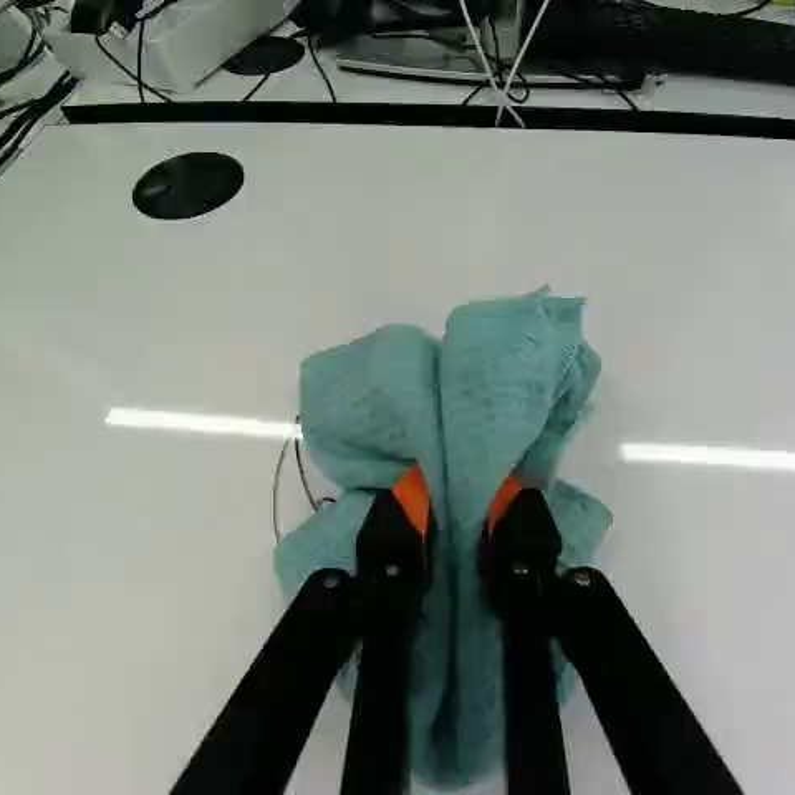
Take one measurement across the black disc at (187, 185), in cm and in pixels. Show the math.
True size ≈ 8.9 cm
Edges: (133, 201), (243, 170)
Size in the image = √((243 - 133)² + (201 - 170)²) = 114 px
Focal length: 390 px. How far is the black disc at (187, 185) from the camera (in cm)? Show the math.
Depth = focal length · true size / size in the image = 390 · 8.9 / 114 = 30.4 cm
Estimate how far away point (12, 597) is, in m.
0.17
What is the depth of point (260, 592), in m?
0.18
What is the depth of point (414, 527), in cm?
13.2
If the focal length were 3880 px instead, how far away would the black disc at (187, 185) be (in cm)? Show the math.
Depth = focal length · true size / size in the image = 3880 · 8.9 / 114 = 302.9 cm
